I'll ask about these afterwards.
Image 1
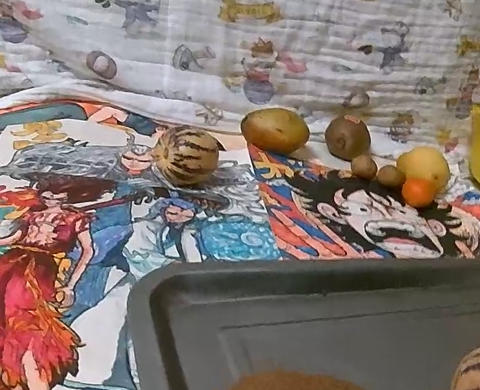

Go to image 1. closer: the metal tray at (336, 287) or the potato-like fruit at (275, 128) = metal tray
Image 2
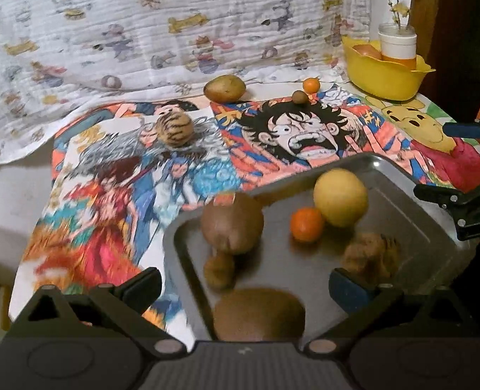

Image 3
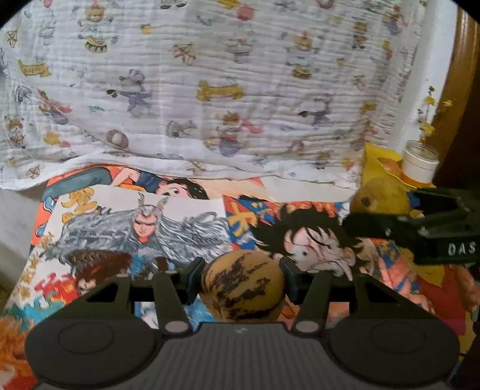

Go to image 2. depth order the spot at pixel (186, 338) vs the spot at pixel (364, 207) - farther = spot at pixel (364, 207)
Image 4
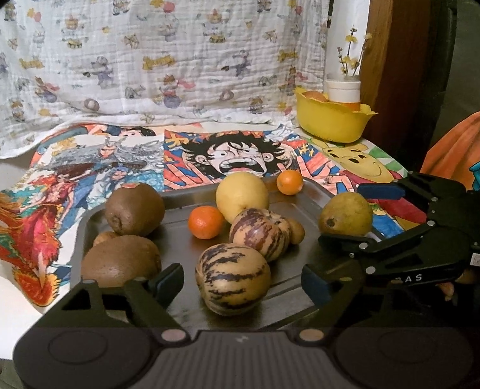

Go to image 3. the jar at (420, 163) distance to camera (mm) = 329
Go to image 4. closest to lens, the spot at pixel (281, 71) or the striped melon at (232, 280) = striped melon at (232, 280)
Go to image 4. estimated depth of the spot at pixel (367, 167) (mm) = 433
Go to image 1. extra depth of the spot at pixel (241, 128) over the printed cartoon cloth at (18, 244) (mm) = 238
